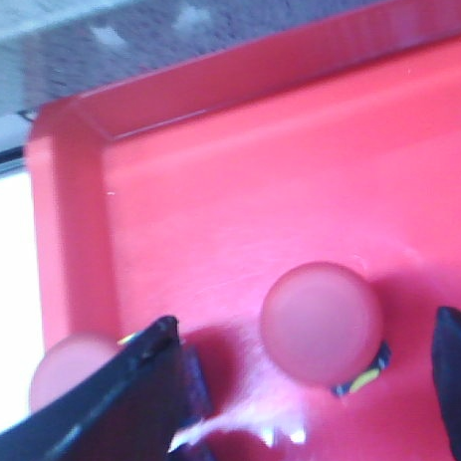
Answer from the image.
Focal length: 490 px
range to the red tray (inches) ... 9.2
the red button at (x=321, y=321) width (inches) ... 1.4
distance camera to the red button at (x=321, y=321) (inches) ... 5.7
